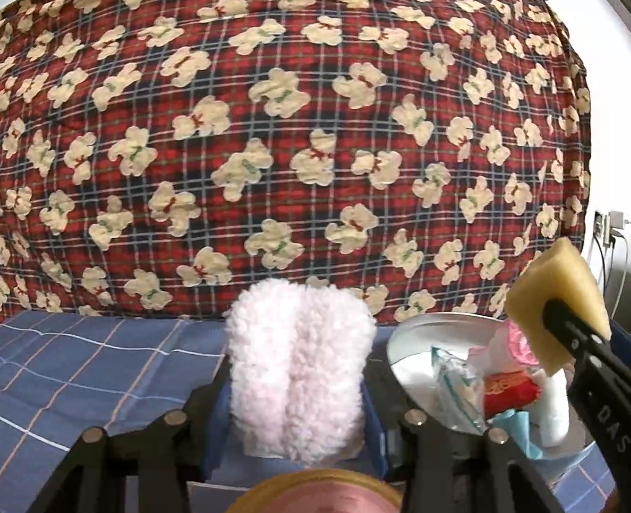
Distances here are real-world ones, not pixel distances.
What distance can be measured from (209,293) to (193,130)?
0.230 m

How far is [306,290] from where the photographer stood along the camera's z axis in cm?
12.5

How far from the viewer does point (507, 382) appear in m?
0.217

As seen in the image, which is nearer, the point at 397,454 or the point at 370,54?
the point at 397,454

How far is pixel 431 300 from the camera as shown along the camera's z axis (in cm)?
47.5

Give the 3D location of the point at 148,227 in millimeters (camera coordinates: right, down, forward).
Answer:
(-227, -46, 348)

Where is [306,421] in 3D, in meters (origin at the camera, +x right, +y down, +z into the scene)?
(-0.002, 0.055, 0.085)

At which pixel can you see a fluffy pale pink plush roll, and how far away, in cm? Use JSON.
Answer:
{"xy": [299, 373], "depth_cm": 9.7}

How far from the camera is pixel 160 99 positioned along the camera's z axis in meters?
0.306

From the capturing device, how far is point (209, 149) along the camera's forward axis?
0.336 metres

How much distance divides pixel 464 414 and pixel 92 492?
23.9 centimetres

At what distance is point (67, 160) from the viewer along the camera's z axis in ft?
0.964

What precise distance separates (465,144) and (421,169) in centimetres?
10.4

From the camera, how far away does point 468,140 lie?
1.336 feet

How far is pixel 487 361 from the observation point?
0.255 metres

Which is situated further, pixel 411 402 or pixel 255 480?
pixel 255 480

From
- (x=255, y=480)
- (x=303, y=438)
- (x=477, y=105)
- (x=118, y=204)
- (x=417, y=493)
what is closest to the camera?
(x=417, y=493)

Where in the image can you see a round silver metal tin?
[426,344]

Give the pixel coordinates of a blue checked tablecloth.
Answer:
(44, 382)

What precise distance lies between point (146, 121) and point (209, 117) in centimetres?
9.0
